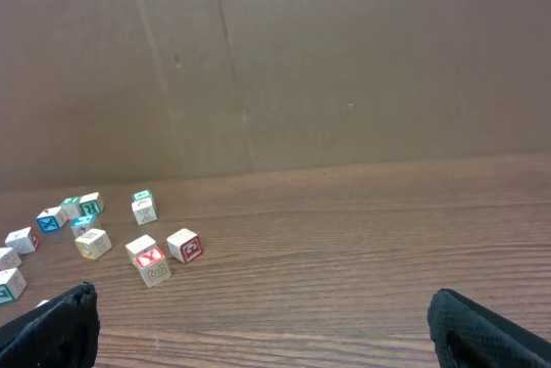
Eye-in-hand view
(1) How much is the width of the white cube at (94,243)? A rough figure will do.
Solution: Just about 4 cm.
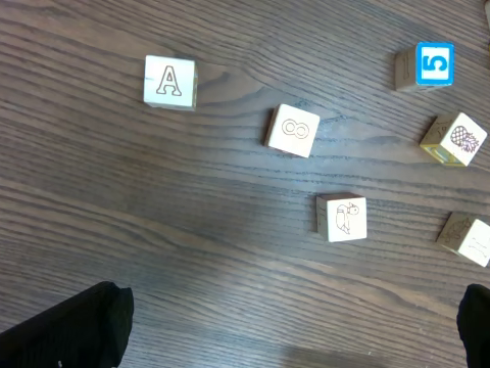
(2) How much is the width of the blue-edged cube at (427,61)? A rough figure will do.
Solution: Just about 4 cm.
